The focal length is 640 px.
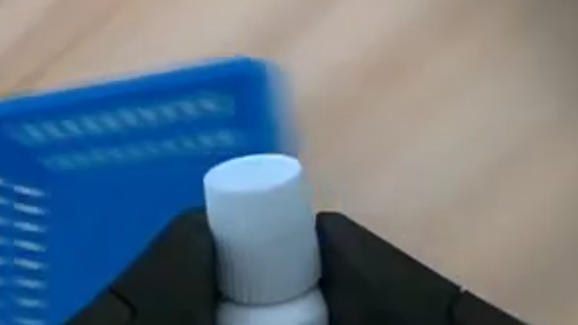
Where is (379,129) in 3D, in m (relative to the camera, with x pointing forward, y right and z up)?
(0.240, 0.032, 0.013)

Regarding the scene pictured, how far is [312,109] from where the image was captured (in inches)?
9.62

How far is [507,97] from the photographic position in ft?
0.782

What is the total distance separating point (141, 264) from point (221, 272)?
1.4 centimetres

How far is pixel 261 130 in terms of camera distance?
196mm

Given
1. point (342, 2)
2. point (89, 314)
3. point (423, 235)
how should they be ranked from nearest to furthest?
1. point (89, 314)
2. point (423, 235)
3. point (342, 2)

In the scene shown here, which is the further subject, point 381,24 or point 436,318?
point 381,24

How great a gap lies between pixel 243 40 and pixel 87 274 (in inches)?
4.31

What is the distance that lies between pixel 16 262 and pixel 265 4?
13.8 cm

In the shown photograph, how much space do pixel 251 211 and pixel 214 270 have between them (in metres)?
0.012

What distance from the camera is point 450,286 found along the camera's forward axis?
0.079m

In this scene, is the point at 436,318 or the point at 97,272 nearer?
the point at 436,318

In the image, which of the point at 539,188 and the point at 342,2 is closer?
the point at 539,188

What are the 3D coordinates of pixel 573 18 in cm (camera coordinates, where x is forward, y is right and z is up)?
(24.3, 10.2, 5.3)

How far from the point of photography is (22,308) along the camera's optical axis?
216mm

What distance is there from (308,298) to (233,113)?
12.4 centimetres

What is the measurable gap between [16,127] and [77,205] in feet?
0.143

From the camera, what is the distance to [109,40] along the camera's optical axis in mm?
260

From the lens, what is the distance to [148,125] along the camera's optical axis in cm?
21.9

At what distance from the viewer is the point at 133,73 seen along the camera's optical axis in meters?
0.256

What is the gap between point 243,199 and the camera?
0.089 m

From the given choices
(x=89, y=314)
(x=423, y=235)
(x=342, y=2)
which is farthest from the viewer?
(x=342, y=2)

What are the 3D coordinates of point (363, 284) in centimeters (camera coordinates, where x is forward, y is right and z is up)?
(8.1, 0.9, -1.5)
